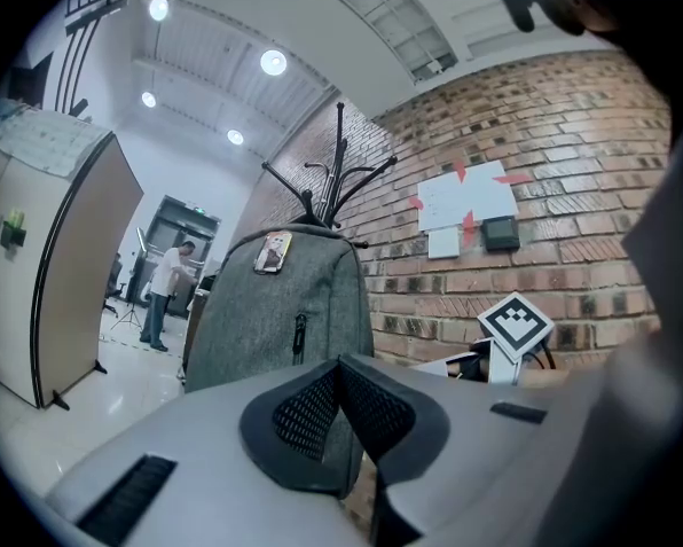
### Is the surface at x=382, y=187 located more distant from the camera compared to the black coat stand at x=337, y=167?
yes

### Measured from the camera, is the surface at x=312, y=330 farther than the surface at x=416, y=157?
no

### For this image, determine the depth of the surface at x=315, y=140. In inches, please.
68.7 inches

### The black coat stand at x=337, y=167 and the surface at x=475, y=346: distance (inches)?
19.9 inches

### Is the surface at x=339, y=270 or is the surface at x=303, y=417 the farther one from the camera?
the surface at x=339, y=270

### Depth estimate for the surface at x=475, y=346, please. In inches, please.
6.0 inches

